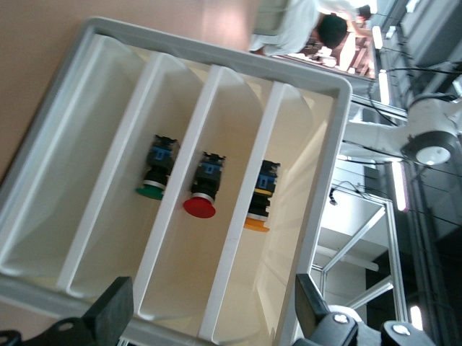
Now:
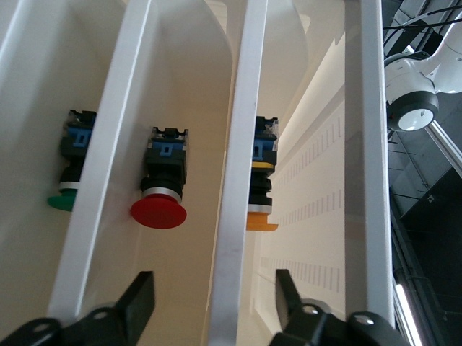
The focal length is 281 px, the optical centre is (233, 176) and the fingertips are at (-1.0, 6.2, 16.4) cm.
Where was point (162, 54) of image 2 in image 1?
[217, 109]
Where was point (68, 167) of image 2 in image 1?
[149, 171]
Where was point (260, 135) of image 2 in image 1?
[267, 173]
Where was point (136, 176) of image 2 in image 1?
[189, 182]
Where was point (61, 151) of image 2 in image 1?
[147, 160]
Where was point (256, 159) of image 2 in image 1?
[261, 188]
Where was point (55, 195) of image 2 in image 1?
[141, 187]
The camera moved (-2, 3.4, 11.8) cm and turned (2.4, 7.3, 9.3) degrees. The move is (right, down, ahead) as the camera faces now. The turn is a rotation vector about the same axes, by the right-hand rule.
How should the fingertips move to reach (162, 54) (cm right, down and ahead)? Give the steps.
In image 1: (217, 109)
Lens distortion: small
Corrected for the turn = (217, 109) rotated by (-2.4, -7.3, -9.3) degrees = (171, 127)
Parallax in y = 127 - 54 = 73 px
Pixels from centre = 127 - 176 = -49 px
Depth = (focal length * move down - pixels from centre * move ahead) / parallax = (281 * 3.4 - (-49) * 11.8) / 73 = (955.4 - (-578.2)) / 73 = 1533.6 / 73 = 21.0 cm
Right of the camera = (x - centre x) * depth / focal length = (162 - 233) * 21.0 / 281 = -5.3 cm
Down from the camera = (y - centre y) * depth / focal length = (54 - 176) * 21.0 / 281 = -9.1 cm
From the fingertips = (right, down, depth) - fingertips = (-5.3, -9.1, 21.0) - (-1.0, 6.2, 16.4) = (-4.3, -15.3, 4.6) cm
Would the fingertips close on that exact spot? no
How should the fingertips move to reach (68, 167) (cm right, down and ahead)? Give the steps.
In image 1: (149, 171)
Lens distortion: small
Corrected for the turn = (149, 171) rotated by (-2.4, -7.3, -9.3) degrees = (110, 200)
Parallax in x = 110 - 68 = 42 px
Pixels from centre = 110 - 233 = -123 px
Depth = (focal length * move right - pixels from centre * move ahead) / parallax = (281 * (-2) - (-123) * 11.8) / 42 = (-562 - (-1451.4)) / 42 = 889.4 / 42 = 21.2 cm
Right of the camera = (x - centre x) * depth / focal length = (68 - 233) * 21.2 / 281 = -12.4 cm
Down from the camera = (y - centre y) * depth / focal length = (167 - 176) * 21.2 / 281 = -0.7 cm
From the fingertips = (right, down, depth) - fingertips = (-12.4, -0.7, 21.2) - (-1.0, 6.2, 16.4) = (-11.4, -6.9, 4.8) cm
Would the fingertips close on that exact spot? no
